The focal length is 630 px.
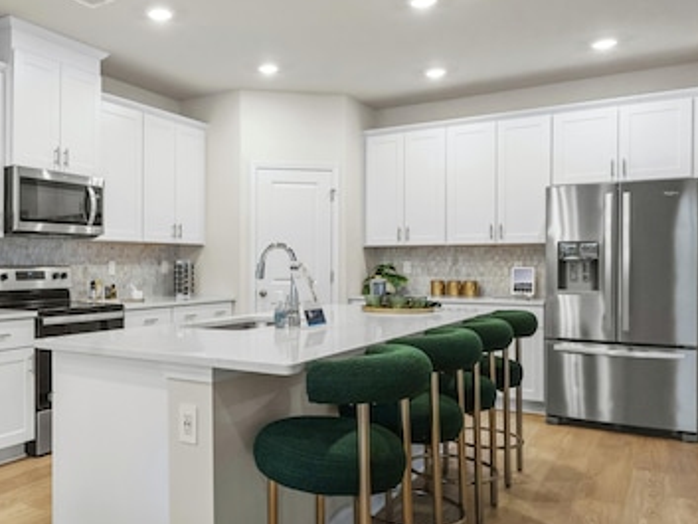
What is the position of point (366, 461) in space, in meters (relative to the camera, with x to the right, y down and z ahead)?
(0.04, 0.55, 1.71)

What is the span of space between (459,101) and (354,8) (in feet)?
7.57

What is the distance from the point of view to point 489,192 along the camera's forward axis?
216 inches

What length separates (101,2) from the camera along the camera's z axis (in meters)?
3.67

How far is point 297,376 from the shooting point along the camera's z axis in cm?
232

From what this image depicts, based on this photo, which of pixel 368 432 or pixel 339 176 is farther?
pixel 339 176

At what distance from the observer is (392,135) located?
590cm

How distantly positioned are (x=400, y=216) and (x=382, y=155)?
1.98ft

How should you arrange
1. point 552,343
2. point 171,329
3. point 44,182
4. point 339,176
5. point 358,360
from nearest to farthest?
point 358,360
point 171,329
point 44,182
point 552,343
point 339,176

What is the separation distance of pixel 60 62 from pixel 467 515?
3.78m

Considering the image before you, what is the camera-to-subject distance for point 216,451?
1.89 meters

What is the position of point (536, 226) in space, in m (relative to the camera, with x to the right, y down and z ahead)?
(1.52, -0.29, 5.31)

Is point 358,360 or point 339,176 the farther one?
point 339,176

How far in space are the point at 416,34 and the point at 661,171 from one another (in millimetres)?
2140

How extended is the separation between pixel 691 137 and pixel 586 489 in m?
2.84

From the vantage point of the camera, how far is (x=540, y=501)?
10.5ft

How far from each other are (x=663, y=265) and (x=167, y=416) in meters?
3.68

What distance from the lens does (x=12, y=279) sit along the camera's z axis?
4.10 metres

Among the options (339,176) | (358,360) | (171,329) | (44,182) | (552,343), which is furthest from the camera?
(339,176)

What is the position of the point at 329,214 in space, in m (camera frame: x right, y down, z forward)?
(-0.19, -0.43, 5.73)

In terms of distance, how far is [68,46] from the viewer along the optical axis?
4.22m

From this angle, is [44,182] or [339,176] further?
[339,176]

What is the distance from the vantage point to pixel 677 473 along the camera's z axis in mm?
3692
